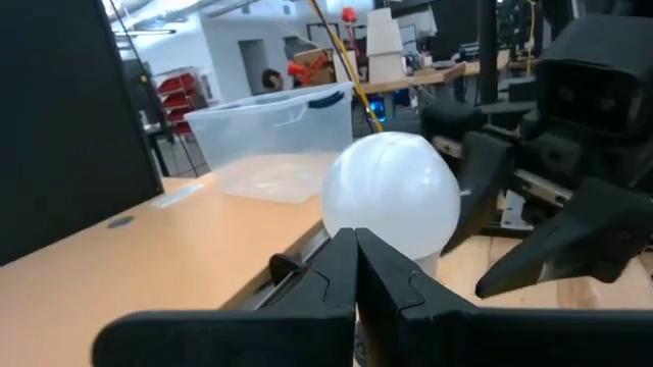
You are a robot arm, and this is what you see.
Input: depth of the bulb seen at <393, 199>
Output: 133 mm from the camera.
Input: Hey, which is nearer the camera, the spot at <258, 178> or the spot at <296, 250>?
Output: Closer: the spot at <296, 250>
Input: Distance of the spot at <325, 55> from the lens?
Output: Maybe 2557 mm.
Input: please estimate depth for the spot at <82, 135>
Output: I'd estimate 966 mm.
Input: Estimate depth: the spot at <47, 88>.
Output: The camera is 892 mm from the spot at <47, 88>.
Input: Of the spot at <468, 260> and the spot at <307, 16>, which sits deeper in the scene?
Output: The spot at <307, 16> is the more distant one.
Input: Can you measure the bulb seen at <393, 199> to the spot at <468, 260>?
Output: Roughly 456 mm.
